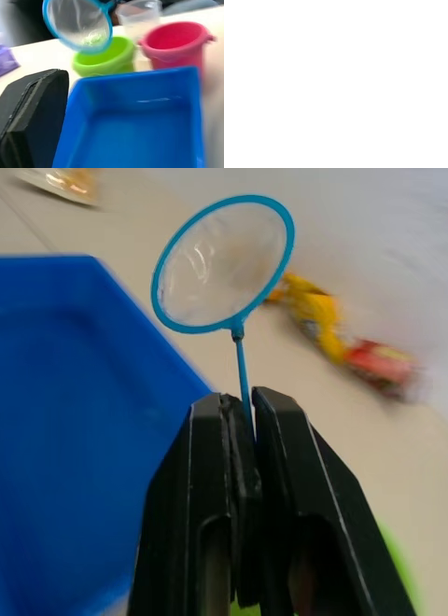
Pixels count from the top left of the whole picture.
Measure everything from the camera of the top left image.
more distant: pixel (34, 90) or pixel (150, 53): pixel (150, 53)
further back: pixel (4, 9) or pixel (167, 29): pixel (4, 9)
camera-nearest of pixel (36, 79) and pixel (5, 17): pixel (36, 79)
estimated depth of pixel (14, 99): 6.9 cm
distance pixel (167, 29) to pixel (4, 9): 73.6 cm
